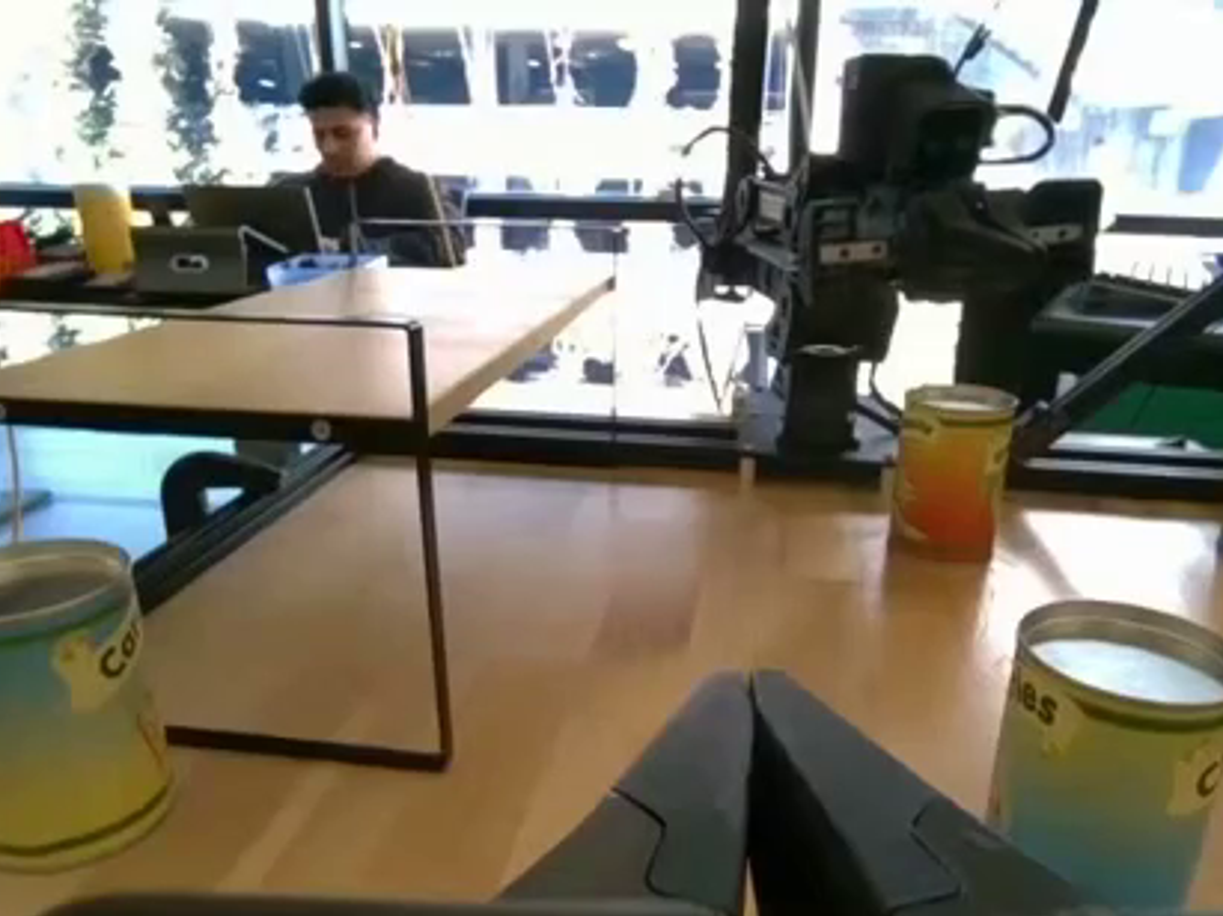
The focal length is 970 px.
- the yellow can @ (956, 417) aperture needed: 6.2 cm
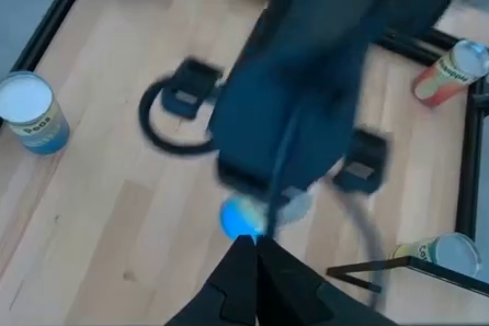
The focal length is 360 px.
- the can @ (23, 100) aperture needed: 6.4 cm
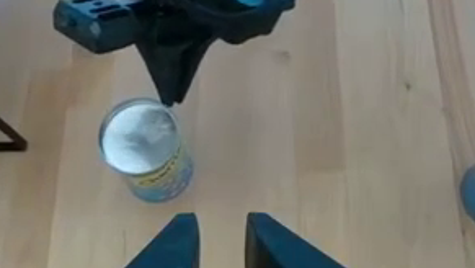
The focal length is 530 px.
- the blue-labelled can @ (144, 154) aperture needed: 6.1 cm
